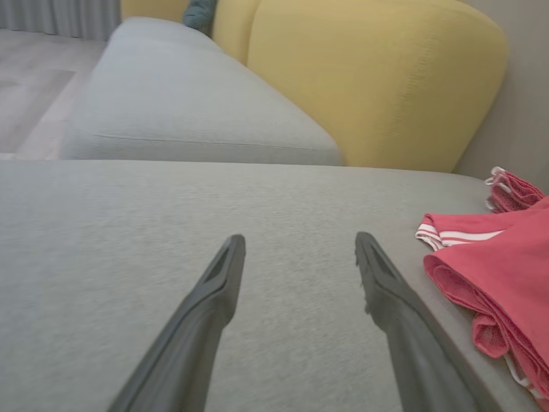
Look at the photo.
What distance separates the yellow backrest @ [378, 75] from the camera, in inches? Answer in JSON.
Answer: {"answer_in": 24}
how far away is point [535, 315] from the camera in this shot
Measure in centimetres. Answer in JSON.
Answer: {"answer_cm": 18}
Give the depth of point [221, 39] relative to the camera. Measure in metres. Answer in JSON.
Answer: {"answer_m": 1.89}
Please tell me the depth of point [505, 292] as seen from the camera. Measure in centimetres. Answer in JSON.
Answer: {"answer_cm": 20}
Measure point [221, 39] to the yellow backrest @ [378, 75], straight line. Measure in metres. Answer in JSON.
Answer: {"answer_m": 1.62}
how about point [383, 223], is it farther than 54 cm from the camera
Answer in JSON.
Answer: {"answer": false}
